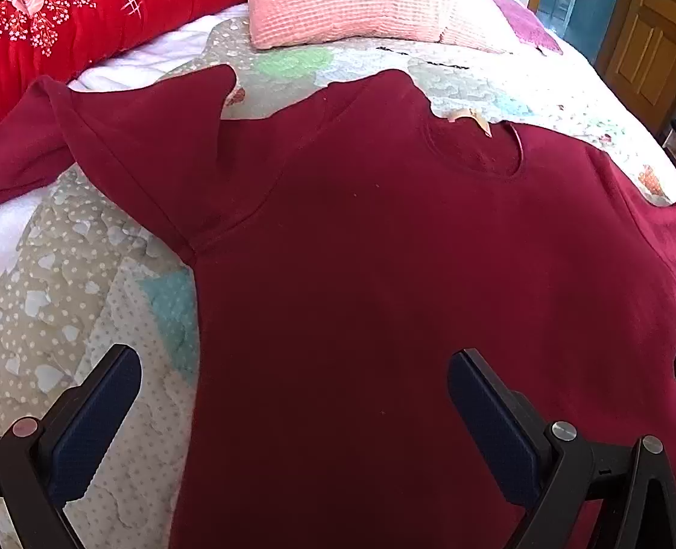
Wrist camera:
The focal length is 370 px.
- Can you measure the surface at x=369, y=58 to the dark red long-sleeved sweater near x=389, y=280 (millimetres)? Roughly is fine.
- 311 millimeters
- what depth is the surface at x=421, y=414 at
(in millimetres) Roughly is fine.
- 154 millimeters
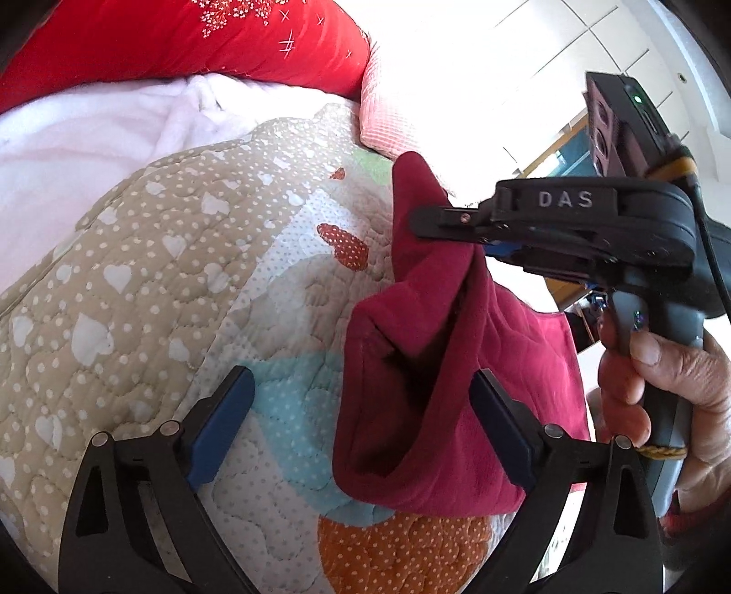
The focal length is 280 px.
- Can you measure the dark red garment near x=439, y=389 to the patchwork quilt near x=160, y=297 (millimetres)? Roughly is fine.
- 117 millimeters
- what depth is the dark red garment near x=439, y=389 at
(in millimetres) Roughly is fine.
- 103 millimeters
